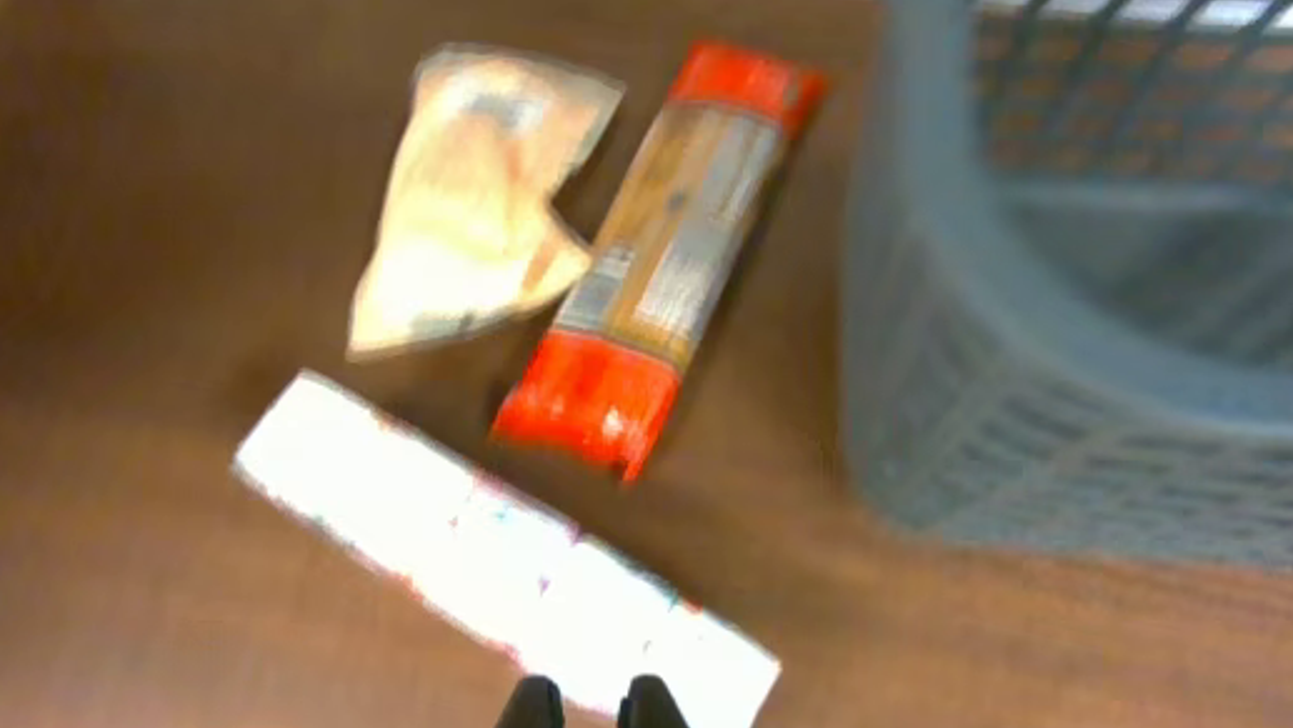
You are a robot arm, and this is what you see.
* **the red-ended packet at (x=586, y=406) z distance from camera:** 43.9 centimetres
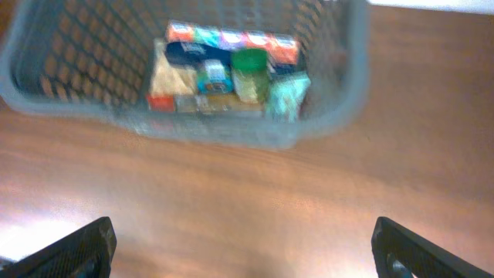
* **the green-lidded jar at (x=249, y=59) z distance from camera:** 44.1 centimetres
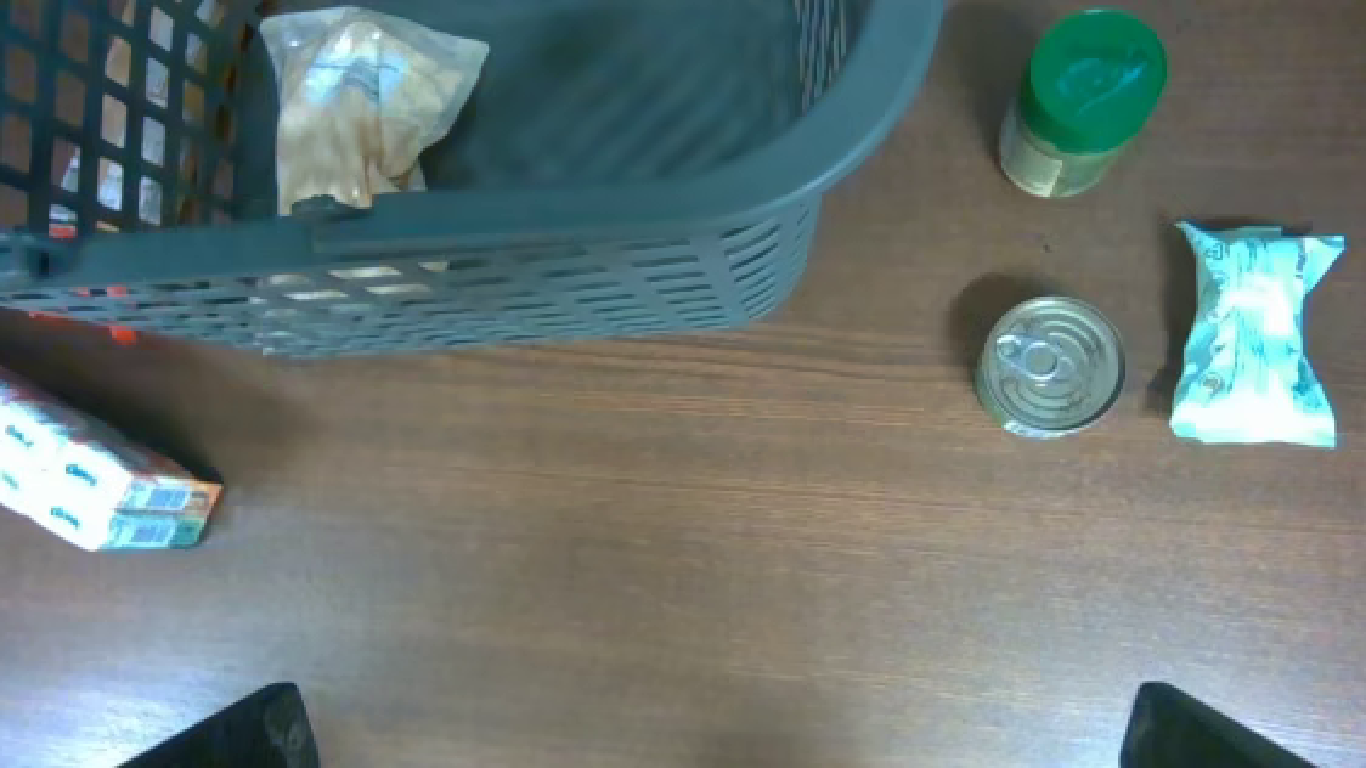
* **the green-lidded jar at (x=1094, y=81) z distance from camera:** 39.1 centimetres
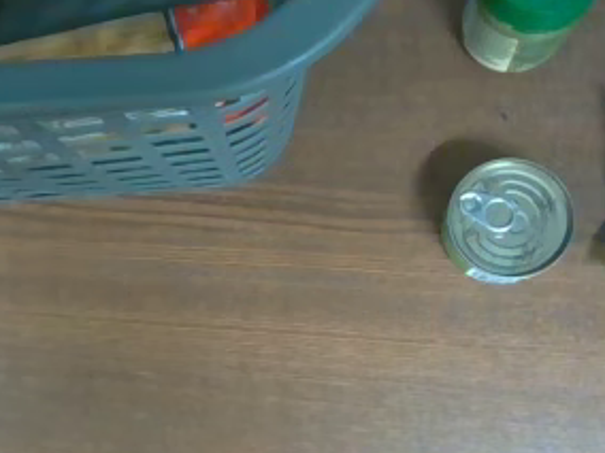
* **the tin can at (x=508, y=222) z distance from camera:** 42.9 centimetres
